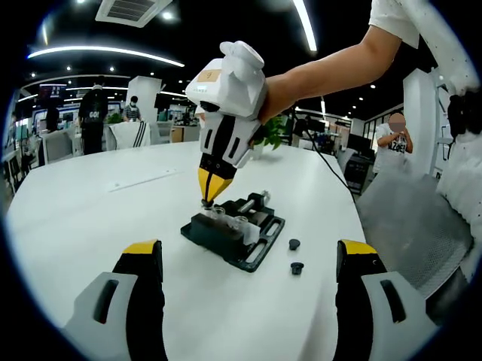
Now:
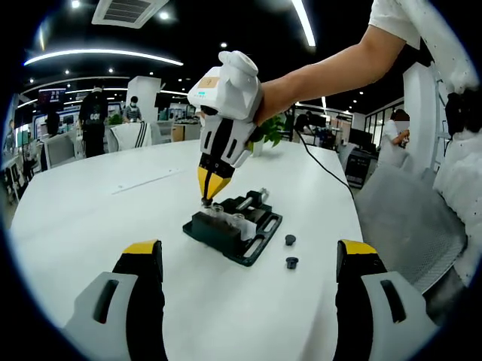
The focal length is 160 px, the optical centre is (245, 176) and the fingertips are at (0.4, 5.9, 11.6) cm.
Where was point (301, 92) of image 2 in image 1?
[306, 88]
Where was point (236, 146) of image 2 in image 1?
[239, 145]
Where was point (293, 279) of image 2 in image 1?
[297, 284]
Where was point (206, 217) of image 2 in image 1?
[206, 219]
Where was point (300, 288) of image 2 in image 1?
[303, 293]
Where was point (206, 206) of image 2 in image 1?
[207, 208]
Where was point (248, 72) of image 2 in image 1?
[253, 64]
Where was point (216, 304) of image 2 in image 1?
[217, 312]
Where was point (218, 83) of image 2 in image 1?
[220, 76]
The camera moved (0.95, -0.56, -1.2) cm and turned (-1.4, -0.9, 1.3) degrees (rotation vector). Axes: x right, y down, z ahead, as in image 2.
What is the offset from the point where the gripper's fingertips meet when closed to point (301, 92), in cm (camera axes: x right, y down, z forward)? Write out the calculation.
In image 1: (306, 88)
Lens distortion: too large to triangulate
Estimated depth ~ 20.4 cm
Right of the camera ~ 8.4 cm
Down from the camera ~ -12.7 cm
Offset = (right, down, depth) - fingertips = (8.4, -12.7, 20.4) - (0.4, 5.9, 11.6) = (8.0, -18.6, 8.8) cm
Between the fingers? no
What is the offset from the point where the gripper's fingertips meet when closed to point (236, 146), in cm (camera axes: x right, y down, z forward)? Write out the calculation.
In image 1: (239, 145)
Lens distortion: small
With the camera's turn undone = (239, 145) rotated by (1.4, 0.9, -1.3) degrees = (241, 141)
Shift in x = 241 - 236 = 5 px, too small to triangulate
Estimated depth ~ 20.8 cm
Right of the camera = (x - centre x) * depth / focal length = (236 - 245) * 20.8 / 160 = -1.2 cm
Down from the camera = (y - centre y) * depth / focal length = (146 - 176) * 20.8 / 160 = -3.9 cm
Offset = (right, down, depth) - fingertips = (-1.2, -3.9, 20.8) - (0.4, 5.9, 11.6) = (-1.6, -9.8, 9.2) cm
Between the fingers? no
